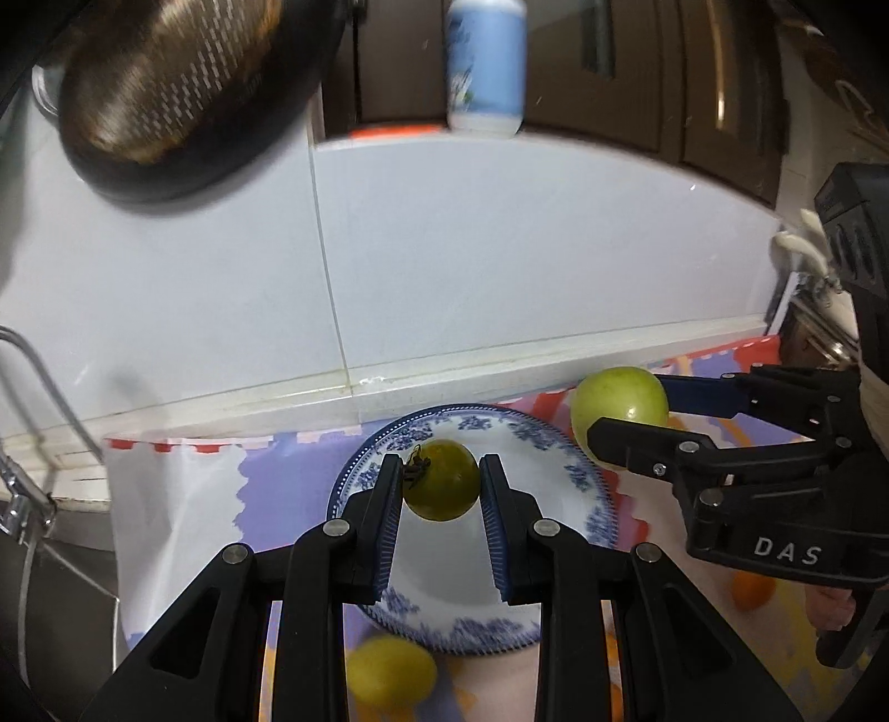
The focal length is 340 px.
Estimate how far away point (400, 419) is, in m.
0.306
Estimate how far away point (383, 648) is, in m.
0.137
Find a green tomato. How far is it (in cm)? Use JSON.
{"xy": [443, 482], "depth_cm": 10.7}
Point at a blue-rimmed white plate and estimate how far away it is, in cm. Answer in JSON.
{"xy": [443, 602], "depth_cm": 18.8}
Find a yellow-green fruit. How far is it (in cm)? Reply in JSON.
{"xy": [622, 392], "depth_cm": 13.0}
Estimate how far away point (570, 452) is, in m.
0.274
